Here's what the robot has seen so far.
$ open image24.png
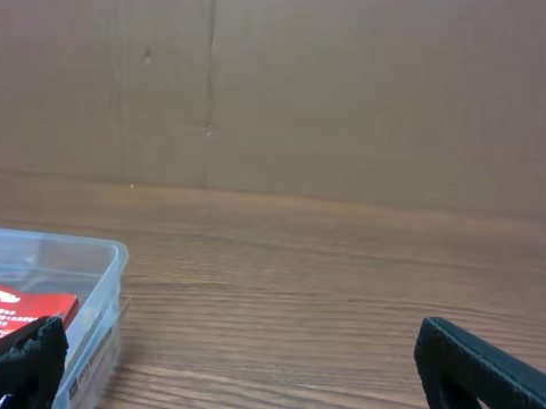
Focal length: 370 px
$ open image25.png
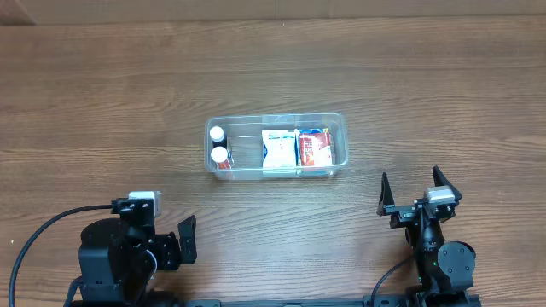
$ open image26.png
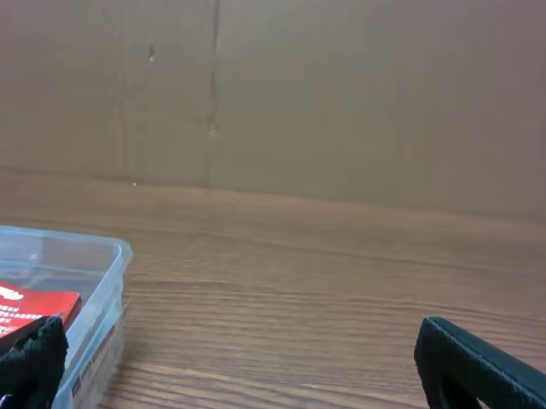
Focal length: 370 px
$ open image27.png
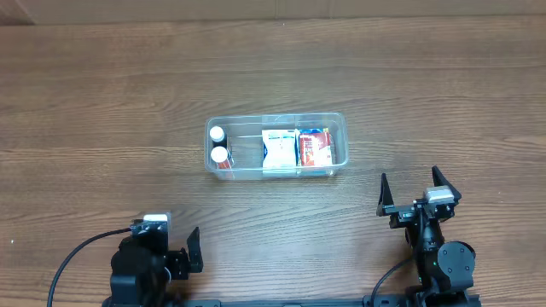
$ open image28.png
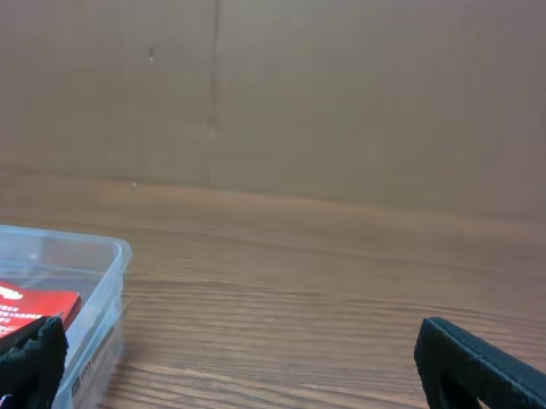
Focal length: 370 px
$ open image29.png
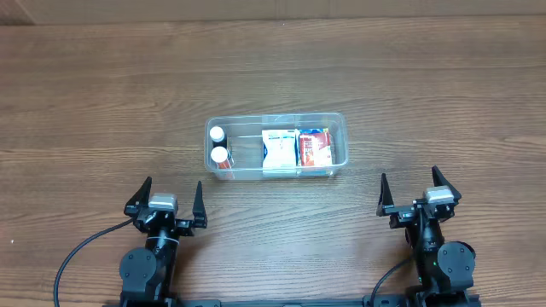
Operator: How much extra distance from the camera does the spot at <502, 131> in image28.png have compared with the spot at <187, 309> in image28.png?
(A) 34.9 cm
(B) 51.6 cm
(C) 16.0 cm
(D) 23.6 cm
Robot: D
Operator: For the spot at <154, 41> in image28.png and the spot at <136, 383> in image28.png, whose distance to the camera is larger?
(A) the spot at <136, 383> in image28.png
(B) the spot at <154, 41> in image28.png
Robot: B
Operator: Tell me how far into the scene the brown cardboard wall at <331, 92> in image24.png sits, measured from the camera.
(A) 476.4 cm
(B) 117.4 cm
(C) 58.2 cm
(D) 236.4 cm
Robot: C
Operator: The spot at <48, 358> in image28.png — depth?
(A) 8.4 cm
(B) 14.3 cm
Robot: A
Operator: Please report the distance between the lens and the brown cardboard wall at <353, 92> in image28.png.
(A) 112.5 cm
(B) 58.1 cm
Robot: B
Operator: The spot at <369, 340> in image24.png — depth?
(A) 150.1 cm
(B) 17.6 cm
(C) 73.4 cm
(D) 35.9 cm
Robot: D
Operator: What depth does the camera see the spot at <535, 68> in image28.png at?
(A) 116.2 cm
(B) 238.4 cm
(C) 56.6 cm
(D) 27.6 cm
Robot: C
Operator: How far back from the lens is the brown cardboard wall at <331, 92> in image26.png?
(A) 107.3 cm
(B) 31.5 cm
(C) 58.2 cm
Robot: C
